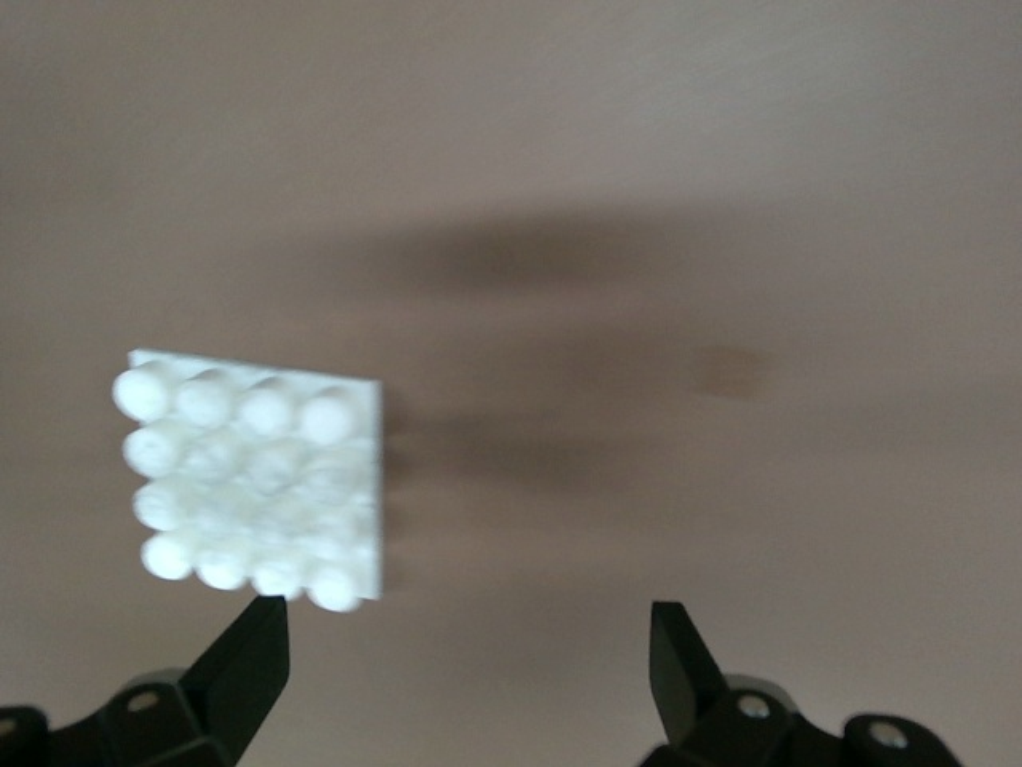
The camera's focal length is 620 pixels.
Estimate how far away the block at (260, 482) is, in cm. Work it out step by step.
Real size ≈ 12.6 cm
Endpoints: (128, 464), (381, 499)
Size in pixels = √((381 - 128)² + (499 - 464)²) = 255 px
Depth = focal length · real size / size in pixels = 620 · 12.6 / 255 = 30.6 cm
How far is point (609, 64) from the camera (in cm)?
23.3
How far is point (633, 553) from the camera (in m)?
0.306
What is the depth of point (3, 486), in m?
0.362
